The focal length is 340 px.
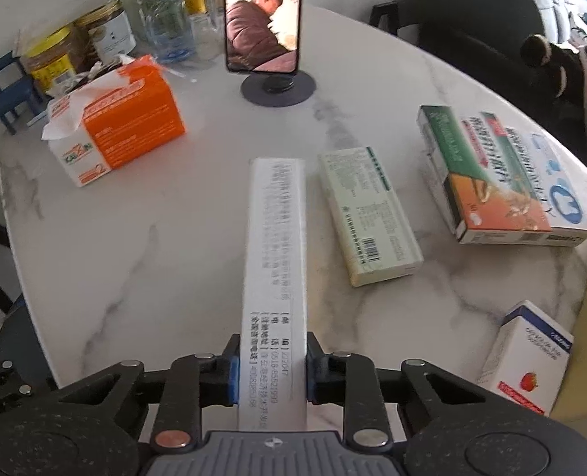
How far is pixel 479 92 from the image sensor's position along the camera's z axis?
372 mm

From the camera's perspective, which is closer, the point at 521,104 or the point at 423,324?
the point at 423,324

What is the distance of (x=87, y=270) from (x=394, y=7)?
101.6cm

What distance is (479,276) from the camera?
0.241m

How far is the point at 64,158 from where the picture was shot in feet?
0.845

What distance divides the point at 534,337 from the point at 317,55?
408mm

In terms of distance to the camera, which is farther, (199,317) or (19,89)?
(19,89)

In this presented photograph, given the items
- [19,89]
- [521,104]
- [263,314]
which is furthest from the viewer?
[521,104]

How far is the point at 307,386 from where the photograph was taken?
0.101 meters

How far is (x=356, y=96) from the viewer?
0.356 metres

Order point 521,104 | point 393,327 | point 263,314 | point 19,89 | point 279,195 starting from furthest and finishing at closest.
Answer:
point 521,104
point 19,89
point 393,327
point 279,195
point 263,314

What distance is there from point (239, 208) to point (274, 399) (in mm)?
197

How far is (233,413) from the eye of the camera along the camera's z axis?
0.632 feet

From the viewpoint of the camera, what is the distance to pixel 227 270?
0.248 meters

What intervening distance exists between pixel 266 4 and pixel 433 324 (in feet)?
1.017

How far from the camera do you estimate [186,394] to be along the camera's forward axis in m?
0.071

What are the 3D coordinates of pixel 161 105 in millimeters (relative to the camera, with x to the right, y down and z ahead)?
(-122, -127, 283)

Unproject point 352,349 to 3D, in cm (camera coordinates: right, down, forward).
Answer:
(4.1, 7.4, 21.6)

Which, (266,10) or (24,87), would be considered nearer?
(266,10)

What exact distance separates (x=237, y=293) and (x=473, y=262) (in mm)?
189

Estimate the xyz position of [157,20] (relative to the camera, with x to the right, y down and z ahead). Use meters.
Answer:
(-0.176, -0.299, 0.357)

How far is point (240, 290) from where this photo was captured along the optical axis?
239mm

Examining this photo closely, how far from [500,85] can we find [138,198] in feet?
3.580
